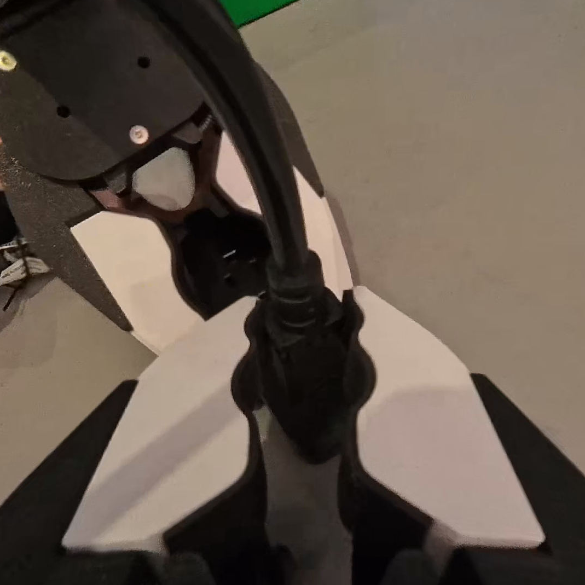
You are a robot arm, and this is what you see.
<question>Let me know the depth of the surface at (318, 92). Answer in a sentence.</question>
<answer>The distance from the camera to the surface at (318, 92) is 288mm.</answer>
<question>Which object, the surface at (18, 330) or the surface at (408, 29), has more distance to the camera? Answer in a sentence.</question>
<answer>Of the surface at (18, 330) and the surface at (408, 29), the more distant from the viewpoint is the surface at (408, 29).</answer>
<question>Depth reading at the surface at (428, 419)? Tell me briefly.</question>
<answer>From the lens, the surface at (428, 419) is about 81mm away.</answer>
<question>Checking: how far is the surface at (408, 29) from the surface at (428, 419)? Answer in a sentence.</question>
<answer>Taking depth into account, the surface at (408, 29) and the surface at (428, 419) are 299mm apart.</answer>
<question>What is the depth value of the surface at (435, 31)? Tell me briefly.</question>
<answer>Measured from the camera, the surface at (435, 31) is 292mm away.</answer>
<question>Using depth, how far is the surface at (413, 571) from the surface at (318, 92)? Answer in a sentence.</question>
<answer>As the crow flies, the surface at (413, 571) to the surface at (318, 92) is 284mm.</answer>
